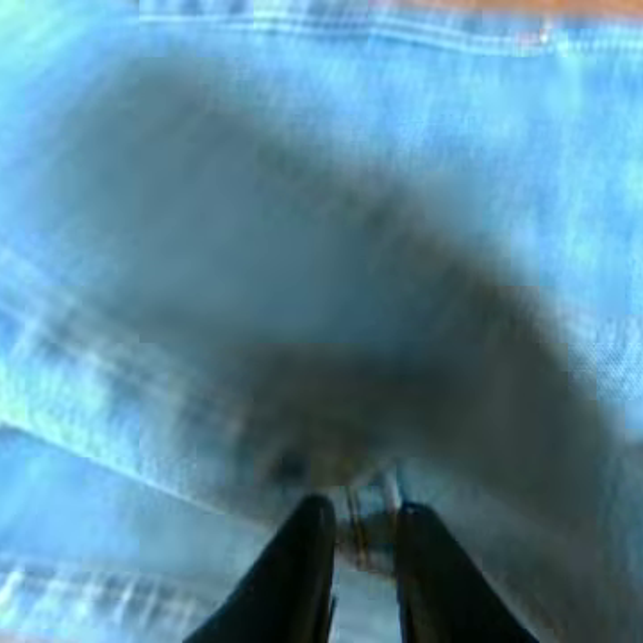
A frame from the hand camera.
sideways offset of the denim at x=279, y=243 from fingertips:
2.2 cm left.
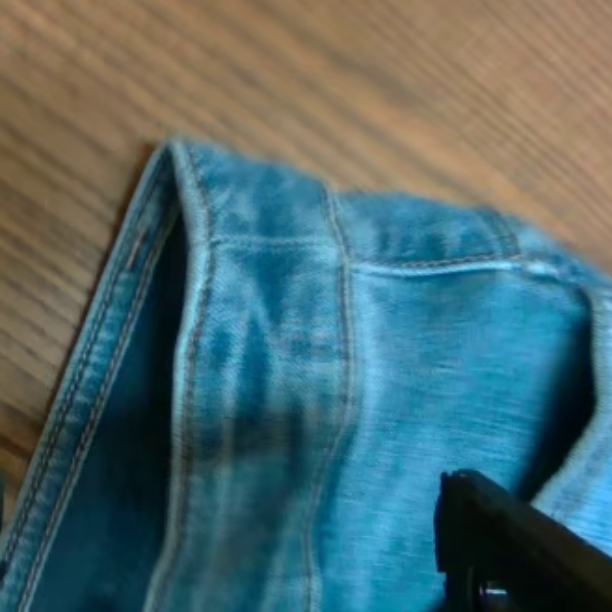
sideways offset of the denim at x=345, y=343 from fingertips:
2.6 cm right.
